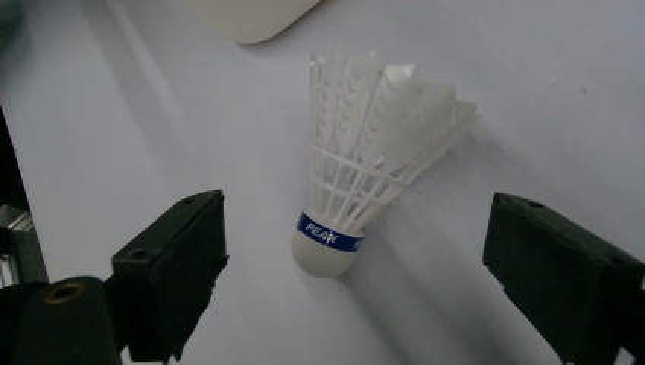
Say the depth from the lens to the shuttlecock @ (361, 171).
4.3 in

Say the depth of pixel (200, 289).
3.1 in

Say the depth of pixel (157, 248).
2.5 in

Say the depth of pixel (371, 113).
4.0 in

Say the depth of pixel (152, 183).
7.2 in

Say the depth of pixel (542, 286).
2.9 in

